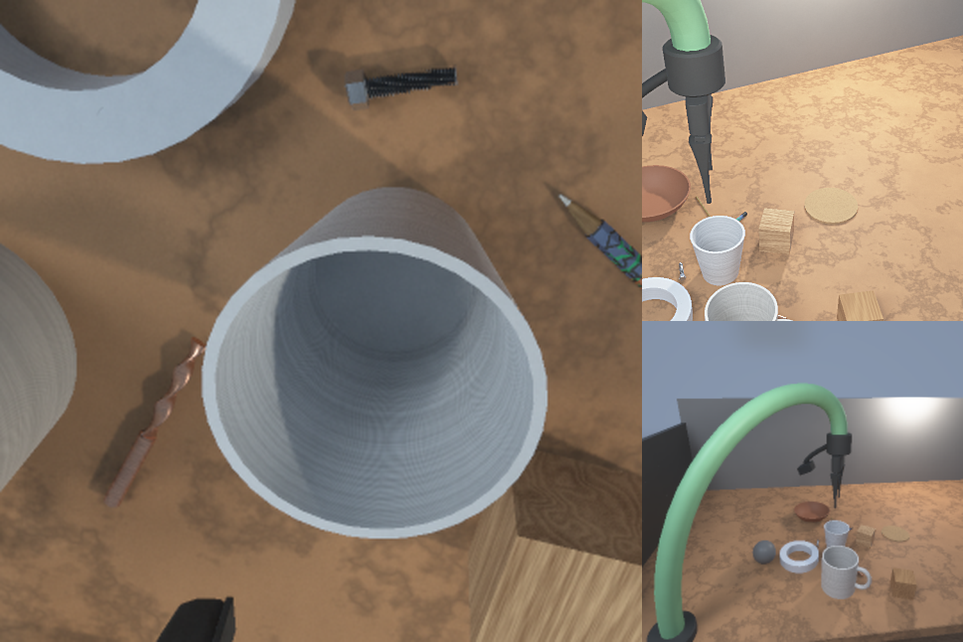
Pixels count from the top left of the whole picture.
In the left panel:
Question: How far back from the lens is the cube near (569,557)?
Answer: roughly 23.6 centimeters

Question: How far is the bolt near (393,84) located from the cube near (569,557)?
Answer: roughly 14.2 centimeters

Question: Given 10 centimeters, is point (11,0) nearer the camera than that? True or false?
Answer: false

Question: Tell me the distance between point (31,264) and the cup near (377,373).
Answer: roughly 11.5 centimeters

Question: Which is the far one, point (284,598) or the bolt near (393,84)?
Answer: point (284,598)

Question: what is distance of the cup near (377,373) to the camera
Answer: roughly 25.5 centimeters

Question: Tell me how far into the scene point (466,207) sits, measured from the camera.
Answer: roughly 24.7 centimeters

